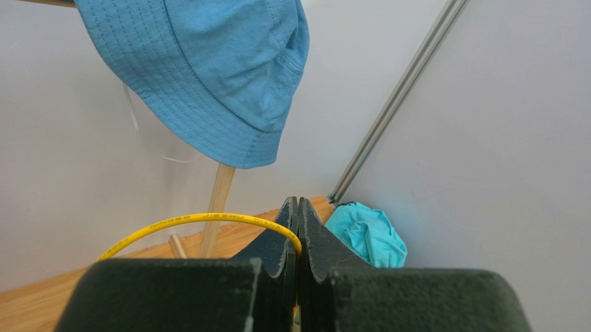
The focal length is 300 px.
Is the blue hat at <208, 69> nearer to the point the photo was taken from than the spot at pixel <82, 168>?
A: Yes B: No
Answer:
A
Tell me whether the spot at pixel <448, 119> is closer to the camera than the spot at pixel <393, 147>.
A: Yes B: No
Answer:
A
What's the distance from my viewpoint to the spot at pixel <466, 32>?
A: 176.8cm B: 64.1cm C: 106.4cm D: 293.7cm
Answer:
B
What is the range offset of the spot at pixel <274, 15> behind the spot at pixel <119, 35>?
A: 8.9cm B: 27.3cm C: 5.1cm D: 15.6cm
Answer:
C
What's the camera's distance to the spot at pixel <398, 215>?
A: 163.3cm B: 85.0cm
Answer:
B
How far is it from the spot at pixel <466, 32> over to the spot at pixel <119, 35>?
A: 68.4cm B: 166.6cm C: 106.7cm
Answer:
A
